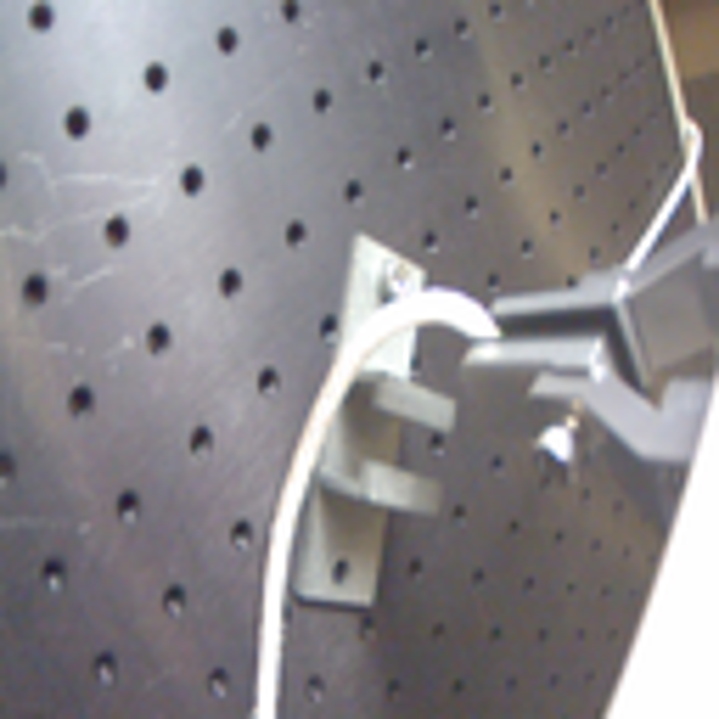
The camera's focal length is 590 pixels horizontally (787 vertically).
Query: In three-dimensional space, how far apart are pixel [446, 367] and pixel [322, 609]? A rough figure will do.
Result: 8 cm
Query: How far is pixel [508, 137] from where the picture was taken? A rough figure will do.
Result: 23 cm
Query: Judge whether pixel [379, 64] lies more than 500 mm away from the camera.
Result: nope
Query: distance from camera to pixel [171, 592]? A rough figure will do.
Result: 16 cm
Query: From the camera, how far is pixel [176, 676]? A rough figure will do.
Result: 15 cm
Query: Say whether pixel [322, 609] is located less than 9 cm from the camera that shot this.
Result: nope
